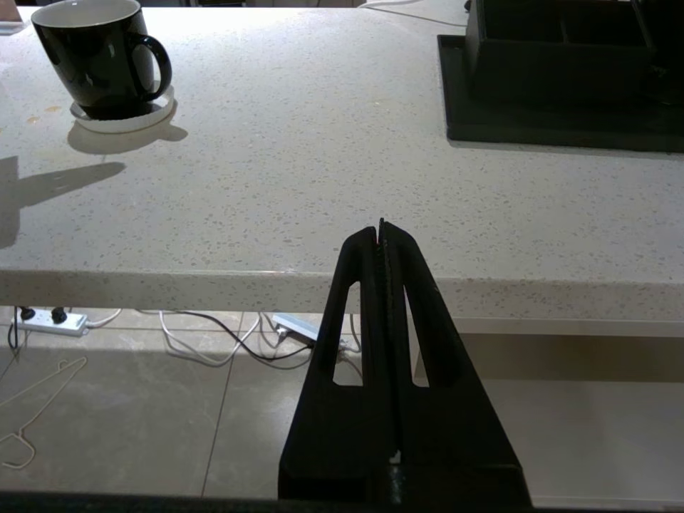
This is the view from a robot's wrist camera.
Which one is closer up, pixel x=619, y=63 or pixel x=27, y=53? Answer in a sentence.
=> Looking at pixel x=619, y=63 and pixel x=27, y=53, the camera sits closer to pixel x=619, y=63.
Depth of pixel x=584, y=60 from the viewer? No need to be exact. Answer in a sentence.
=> Along the camera's viewing axis, pixel x=584, y=60 is 42 cm out.
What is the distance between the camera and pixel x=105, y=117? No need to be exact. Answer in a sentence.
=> The camera sees pixel x=105, y=117 at a depth of 42 cm.
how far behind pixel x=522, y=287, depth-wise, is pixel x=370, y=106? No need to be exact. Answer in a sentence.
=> The camera's distance to pixel x=370, y=106 is greater than its distance to pixel x=522, y=287 by 17 cm.
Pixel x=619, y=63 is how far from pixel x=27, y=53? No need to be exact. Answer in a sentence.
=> Between pixel x=27, y=53 and pixel x=619, y=63, the distance is 69 cm.
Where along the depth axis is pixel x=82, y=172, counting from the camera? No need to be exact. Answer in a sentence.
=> The camera sees pixel x=82, y=172 at a depth of 38 cm.
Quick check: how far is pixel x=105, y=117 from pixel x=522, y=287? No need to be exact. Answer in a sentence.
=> Pixel x=105, y=117 and pixel x=522, y=287 sit about 39 cm from each other.
